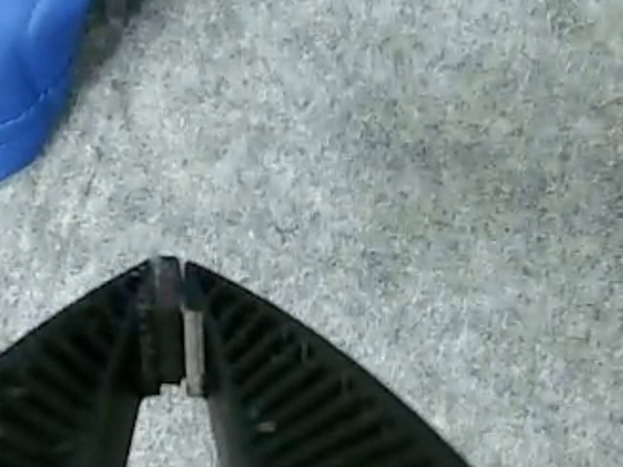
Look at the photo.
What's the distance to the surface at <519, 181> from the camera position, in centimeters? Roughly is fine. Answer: Around 20 cm
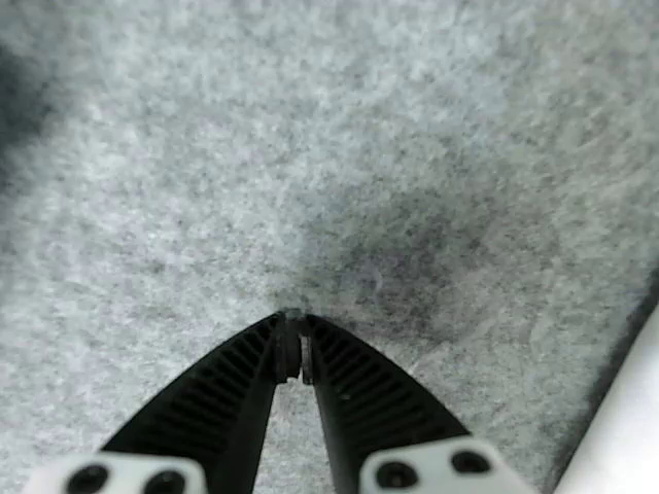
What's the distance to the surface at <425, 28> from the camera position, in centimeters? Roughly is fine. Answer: Around 10 cm
